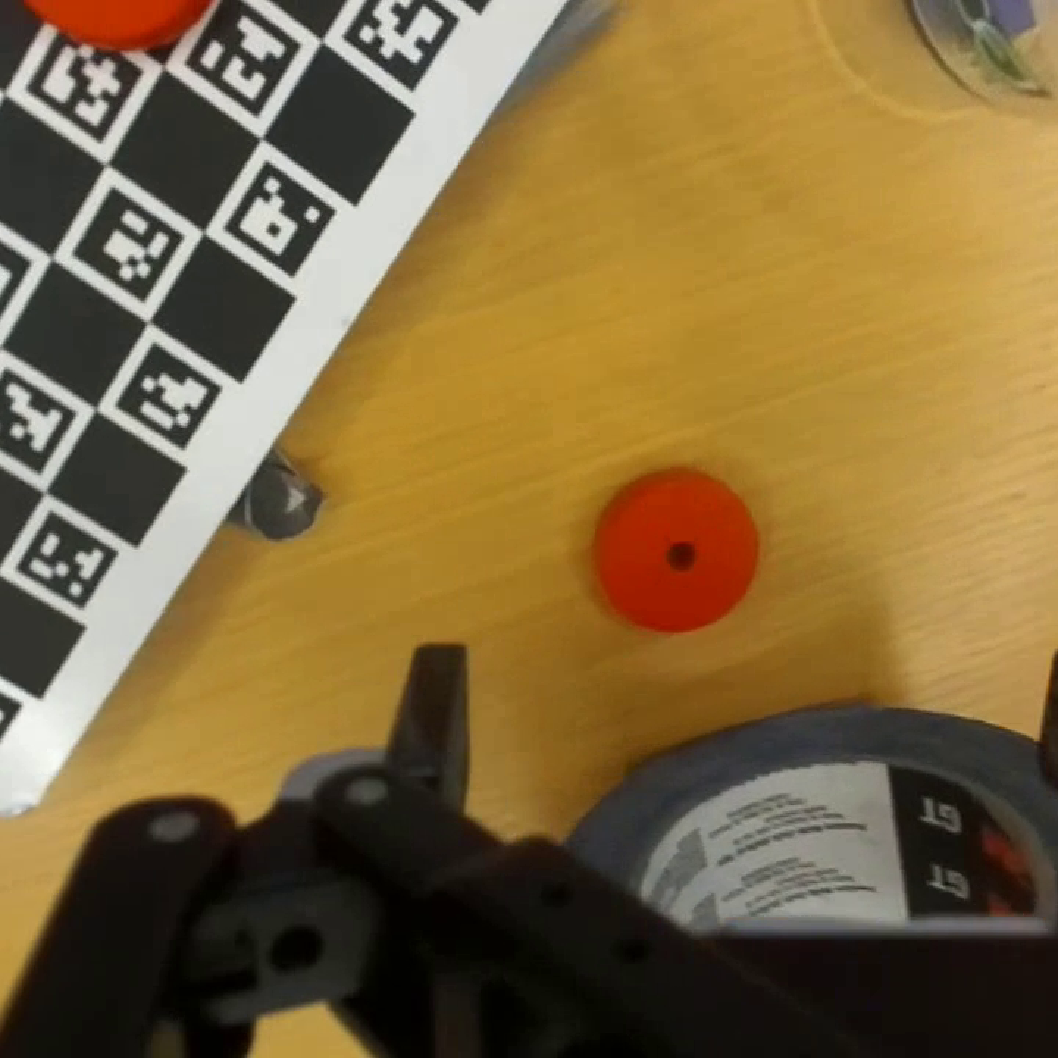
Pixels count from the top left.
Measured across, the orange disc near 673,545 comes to 1.4 inches.
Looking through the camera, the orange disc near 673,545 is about 9.6 inches away.
